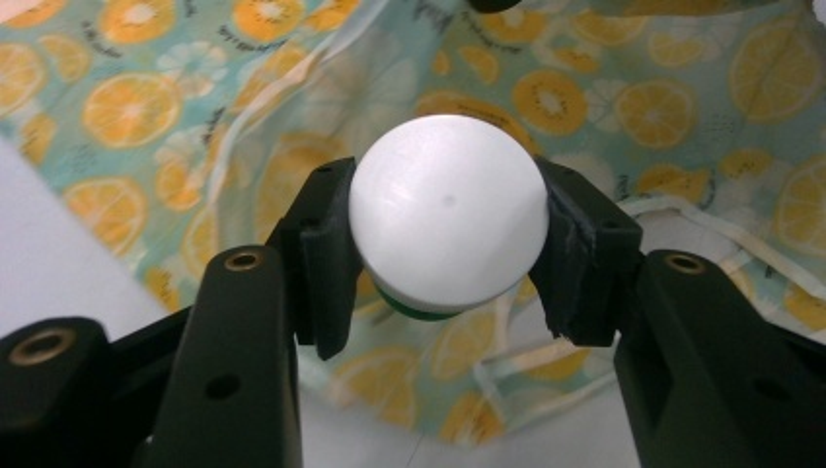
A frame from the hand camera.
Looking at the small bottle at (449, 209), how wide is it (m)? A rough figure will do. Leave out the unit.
0.04
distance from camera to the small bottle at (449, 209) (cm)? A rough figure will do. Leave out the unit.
8
